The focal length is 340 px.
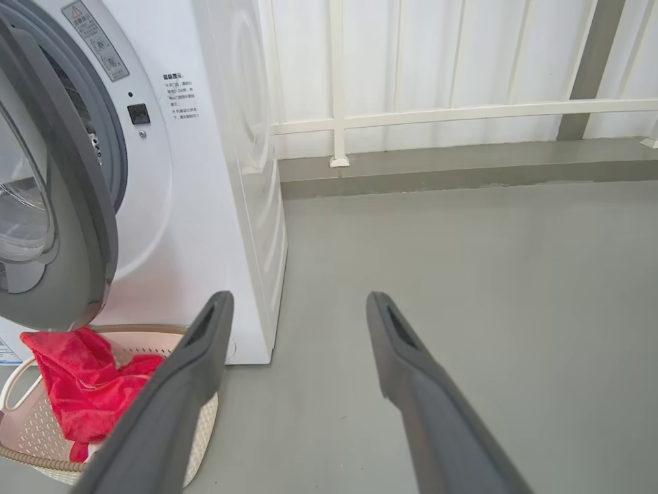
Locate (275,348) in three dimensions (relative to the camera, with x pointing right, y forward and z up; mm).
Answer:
(-102, 637, -193)

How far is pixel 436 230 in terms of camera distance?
0.951 meters

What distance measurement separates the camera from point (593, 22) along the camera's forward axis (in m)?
1.066

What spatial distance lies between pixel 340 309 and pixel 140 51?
22.05 inches

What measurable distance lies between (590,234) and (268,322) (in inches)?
32.30

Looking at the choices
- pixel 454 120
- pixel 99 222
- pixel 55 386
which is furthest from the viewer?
pixel 454 120

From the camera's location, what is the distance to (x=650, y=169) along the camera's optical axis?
113.4 centimetres

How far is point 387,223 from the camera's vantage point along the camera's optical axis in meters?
0.994

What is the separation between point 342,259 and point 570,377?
1.597 ft

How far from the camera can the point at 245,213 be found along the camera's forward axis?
0.455 metres

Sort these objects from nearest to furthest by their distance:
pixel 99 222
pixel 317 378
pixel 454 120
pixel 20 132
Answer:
pixel 20 132, pixel 99 222, pixel 317 378, pixel 454 120

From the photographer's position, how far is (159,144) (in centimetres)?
37.6

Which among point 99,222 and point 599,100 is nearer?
point 99,222

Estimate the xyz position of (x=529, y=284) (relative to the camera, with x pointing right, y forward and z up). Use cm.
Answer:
(41.6, 75.5, -7.8)

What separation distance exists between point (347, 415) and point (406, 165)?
88.4 centimetres

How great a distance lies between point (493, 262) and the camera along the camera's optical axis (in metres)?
0.825

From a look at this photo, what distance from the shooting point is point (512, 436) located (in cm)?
49.4

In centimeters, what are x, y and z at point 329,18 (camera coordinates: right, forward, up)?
(0.1, 101.3, 69.1)

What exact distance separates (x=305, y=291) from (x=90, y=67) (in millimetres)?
565

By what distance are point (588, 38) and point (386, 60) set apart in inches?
24.12

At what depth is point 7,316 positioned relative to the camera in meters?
0.411

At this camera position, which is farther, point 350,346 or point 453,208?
point 453,208
